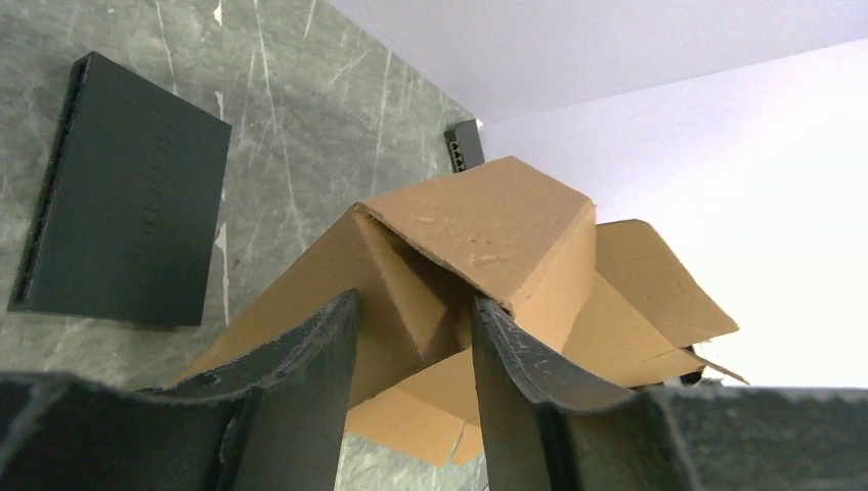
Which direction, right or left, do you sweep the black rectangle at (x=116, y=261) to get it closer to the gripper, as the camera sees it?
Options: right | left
right
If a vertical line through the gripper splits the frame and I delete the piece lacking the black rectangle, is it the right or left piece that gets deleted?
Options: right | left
right
